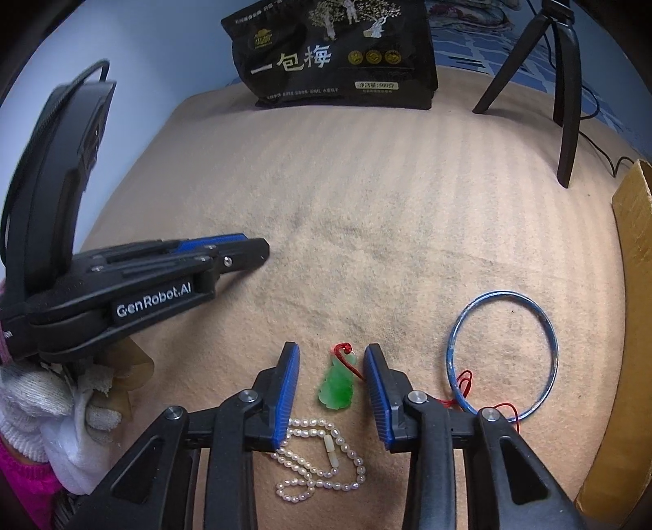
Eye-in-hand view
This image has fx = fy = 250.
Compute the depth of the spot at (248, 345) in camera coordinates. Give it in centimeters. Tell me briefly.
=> Looking through the camera, the spot at (248, 345) is about 14.1 centimeters away.
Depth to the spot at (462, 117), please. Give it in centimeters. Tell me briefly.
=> Measured from the camera, the spot at (462, 117) is 18.3 centimeters away.
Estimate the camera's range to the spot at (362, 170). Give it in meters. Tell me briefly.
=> Measured from the camera, the spot at (362, 170) is 0.177 meters away.
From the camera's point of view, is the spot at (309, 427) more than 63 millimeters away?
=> yes
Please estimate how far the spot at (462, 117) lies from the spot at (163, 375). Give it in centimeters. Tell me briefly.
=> The spot at (462, 117) and the spot at (163, 375) are 35.0 centimeters apart.
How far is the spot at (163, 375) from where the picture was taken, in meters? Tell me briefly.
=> The z-distance from the camera to the spot at (163, 375) is 0.149 meters.
